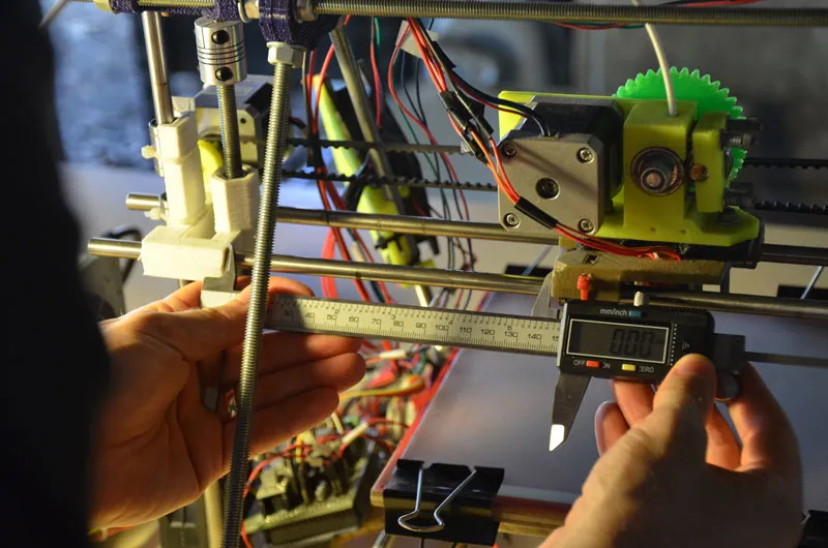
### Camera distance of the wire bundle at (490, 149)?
60.1 cm

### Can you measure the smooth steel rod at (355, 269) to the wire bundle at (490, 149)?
11.2 cm

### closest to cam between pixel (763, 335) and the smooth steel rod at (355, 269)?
the smooth steel rod at (355, 269)

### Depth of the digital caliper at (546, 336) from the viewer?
64.4 cm

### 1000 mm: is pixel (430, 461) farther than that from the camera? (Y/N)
N

